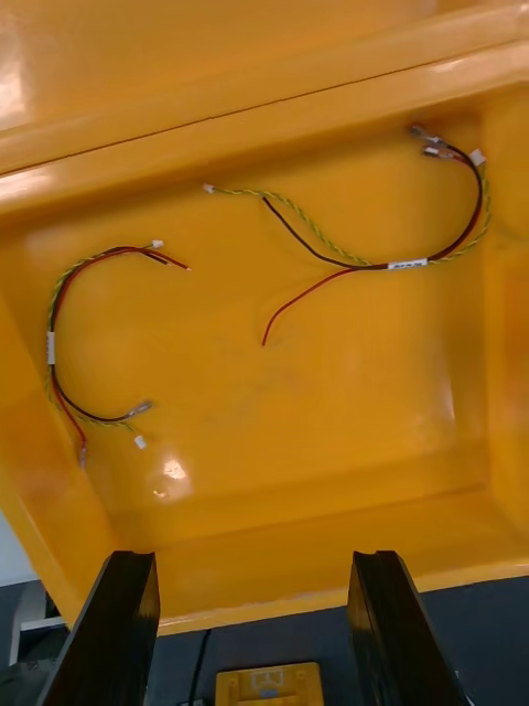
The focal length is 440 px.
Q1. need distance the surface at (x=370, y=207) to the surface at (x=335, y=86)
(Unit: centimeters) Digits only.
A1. 8.9

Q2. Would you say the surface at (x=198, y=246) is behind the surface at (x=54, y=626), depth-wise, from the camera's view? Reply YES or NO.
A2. NO

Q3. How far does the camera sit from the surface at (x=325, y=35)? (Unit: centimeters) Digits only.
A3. 22.3

